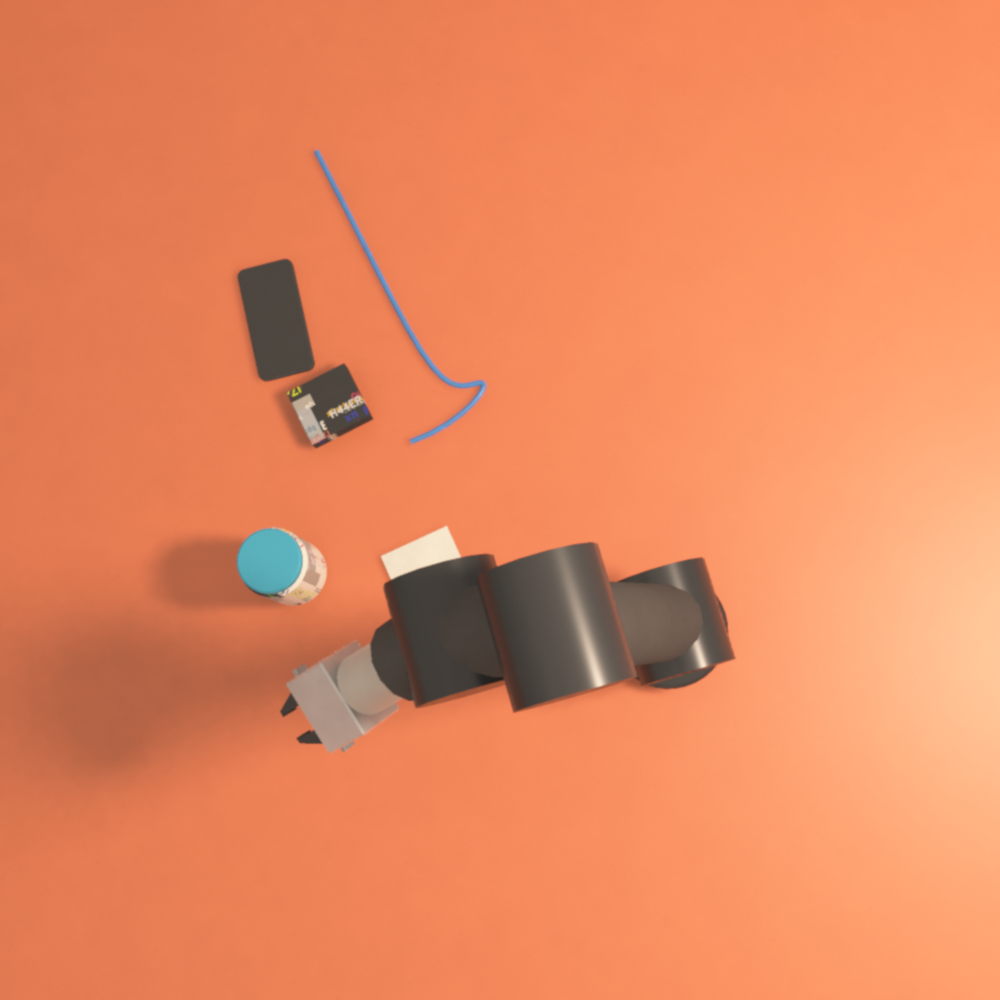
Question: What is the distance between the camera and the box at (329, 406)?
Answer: Maybe 1.66 metres.

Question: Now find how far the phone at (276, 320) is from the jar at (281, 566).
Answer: Estimated: 0.34 metres.

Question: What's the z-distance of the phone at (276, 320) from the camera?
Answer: It's 1.70 metres away.

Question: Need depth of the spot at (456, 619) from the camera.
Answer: 1.15 metres from the camera.

